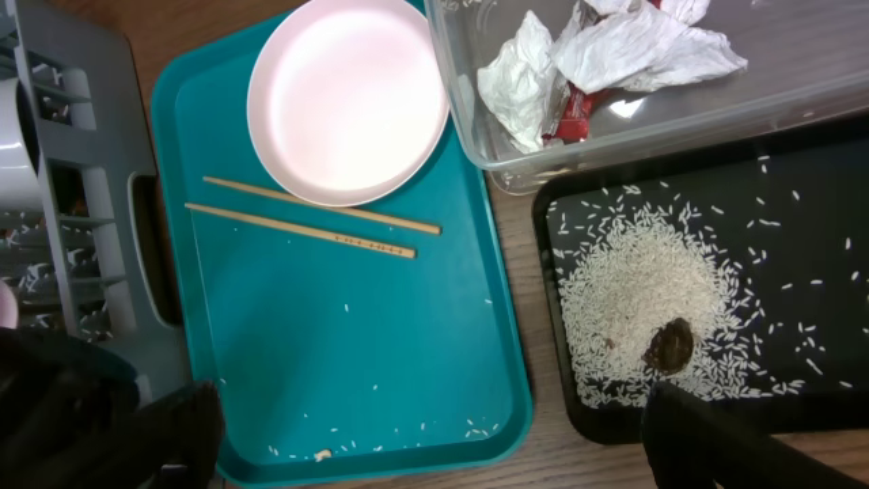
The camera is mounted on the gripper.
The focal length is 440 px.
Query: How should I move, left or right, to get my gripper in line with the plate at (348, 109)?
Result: Left.
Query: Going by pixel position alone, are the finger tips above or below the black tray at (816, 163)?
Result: Below.
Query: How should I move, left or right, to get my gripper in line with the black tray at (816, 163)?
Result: Right.
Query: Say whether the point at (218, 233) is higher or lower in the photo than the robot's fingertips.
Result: Higher.
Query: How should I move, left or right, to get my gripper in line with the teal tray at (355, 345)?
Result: Left.
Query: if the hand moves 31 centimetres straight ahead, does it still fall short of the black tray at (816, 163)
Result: No.
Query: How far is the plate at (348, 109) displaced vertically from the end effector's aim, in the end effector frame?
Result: 1.7 centimetres up.
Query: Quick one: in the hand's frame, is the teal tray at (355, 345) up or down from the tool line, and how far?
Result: 17.1 centimetres down.
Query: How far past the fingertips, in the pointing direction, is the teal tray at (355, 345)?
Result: About 24.1 centimetres.
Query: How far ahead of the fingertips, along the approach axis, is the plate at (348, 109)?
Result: About 33.3 centimetres.
